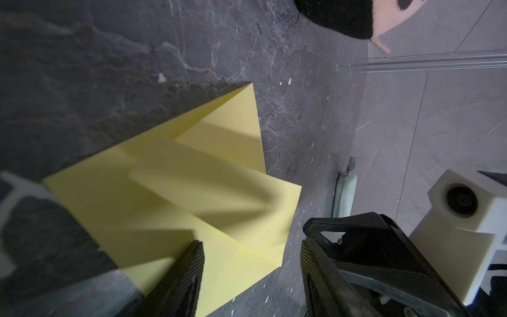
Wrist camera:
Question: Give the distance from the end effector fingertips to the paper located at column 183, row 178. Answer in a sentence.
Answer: Measured from the fingertips, the paper is 51 millimeters away.

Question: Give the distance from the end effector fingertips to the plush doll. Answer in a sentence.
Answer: Measured from the fingertips, the plush doll is 148 millimeters away.

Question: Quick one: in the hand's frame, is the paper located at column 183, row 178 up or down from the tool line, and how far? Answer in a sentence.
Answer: The TCP, moving up or down in the end effector's frame to center on the paper located at column 183, row 178, needs to go 40 millimeters up.

